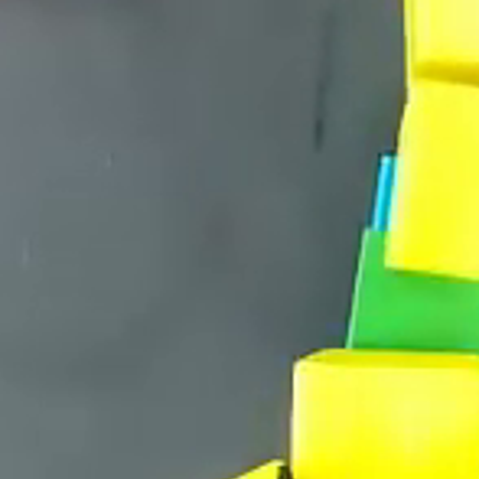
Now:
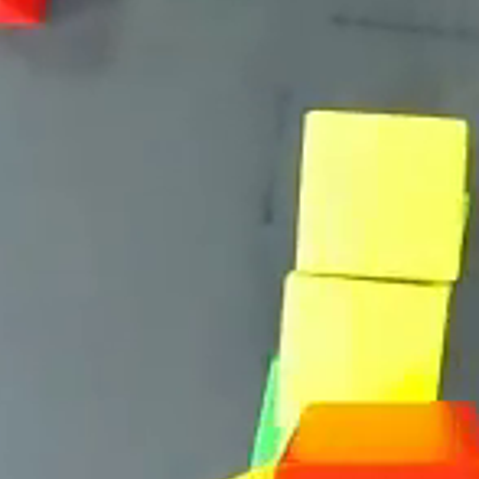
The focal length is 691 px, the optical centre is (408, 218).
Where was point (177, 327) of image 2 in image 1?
[218, 271]
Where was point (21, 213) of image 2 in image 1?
[35, 160]
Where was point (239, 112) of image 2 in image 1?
[281, 35]
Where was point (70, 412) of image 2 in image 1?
[91, 385]
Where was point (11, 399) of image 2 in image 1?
[20, 377]
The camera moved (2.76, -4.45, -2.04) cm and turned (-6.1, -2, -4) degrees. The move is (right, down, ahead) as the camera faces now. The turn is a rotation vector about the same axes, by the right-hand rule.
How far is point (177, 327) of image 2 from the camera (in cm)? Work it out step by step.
Match in image 1: (218, 271)
Lens distortion: too large to triangulate
Estimated depth ≈ 21.5 cm
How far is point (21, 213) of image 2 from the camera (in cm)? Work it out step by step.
Match in image 1: (35, 160)
Lens distortion: too large to triangulate
Estimated depth ≈ 21.3 cm
